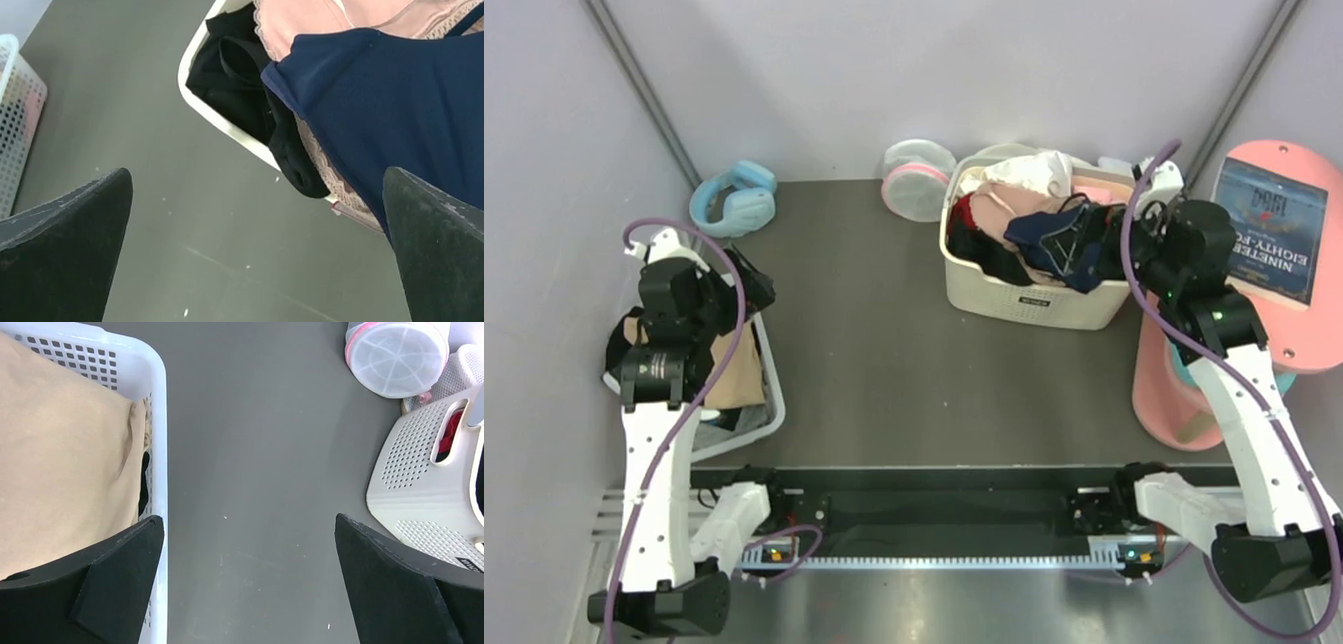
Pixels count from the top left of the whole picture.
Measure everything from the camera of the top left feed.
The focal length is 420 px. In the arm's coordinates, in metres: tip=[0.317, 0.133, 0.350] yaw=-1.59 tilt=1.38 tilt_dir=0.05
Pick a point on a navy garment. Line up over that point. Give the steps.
Navy garment: pixel (439, 106)
Where the gripper would land: (362, 286)
Error right in the image ≈ 0.080 m
Error up in the image ≈ 0.074 m
Image right, in the arm's axes = (cos(yaw), sin(yaw)) = (cos(-1.59), sin(-1.59)) = (-0.019, -1.000)
Image up, in the arm's axes = (-sin(yaw), cos(yaw)) = (1.000, -0.019)
Move = error right · image right + error up · image up = 0.080 · (-0.019, -1.000) + 0.074 · (1.000, -0.019) = (0.072, -0.081) m
Target = tip + move = (0.317, 0.133) + (0.072, -0.081) = (0.389, 0.052) m
Length of the move = √(0.072² + (-0.081)²) = 0.108 m
Already lined up (within 0.02 m)? 0.108 ≥ 0.02, so no
